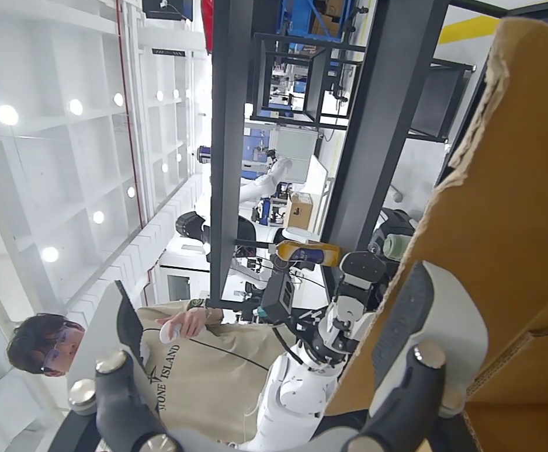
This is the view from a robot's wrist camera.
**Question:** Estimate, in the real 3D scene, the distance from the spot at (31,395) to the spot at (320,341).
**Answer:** ~5.76m

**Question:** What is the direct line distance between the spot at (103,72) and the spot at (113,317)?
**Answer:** ~6.03m

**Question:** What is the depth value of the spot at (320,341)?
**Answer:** ~0.38m

